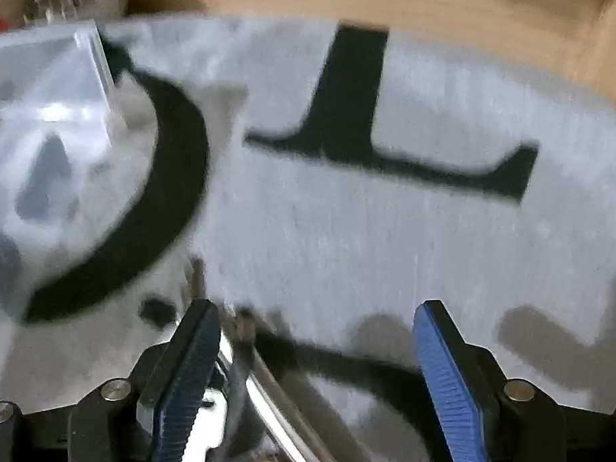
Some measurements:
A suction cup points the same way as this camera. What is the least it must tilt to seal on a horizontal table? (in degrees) 34
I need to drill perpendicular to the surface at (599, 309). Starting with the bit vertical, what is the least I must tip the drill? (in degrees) 0
